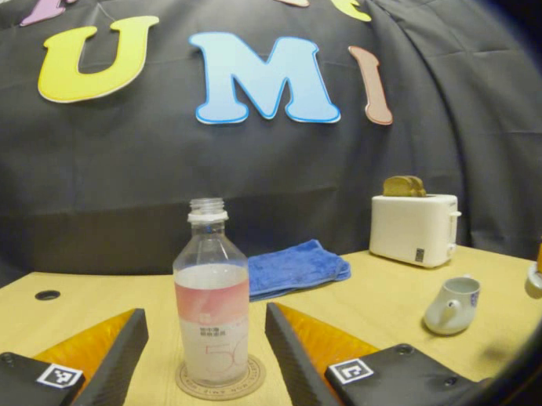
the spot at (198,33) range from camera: 19.9 in
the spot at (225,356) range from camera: 7.1 in
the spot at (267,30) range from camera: 22.3 in
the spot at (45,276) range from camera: 15.5 in
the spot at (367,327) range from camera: 11.8 in
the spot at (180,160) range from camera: 19.9 in
